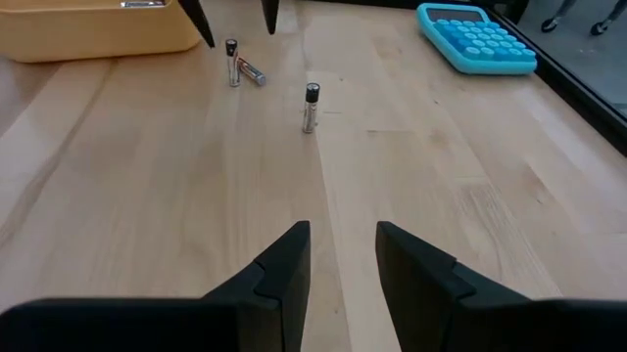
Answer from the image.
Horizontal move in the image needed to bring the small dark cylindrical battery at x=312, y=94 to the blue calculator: right.
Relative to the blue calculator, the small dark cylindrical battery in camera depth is closer.
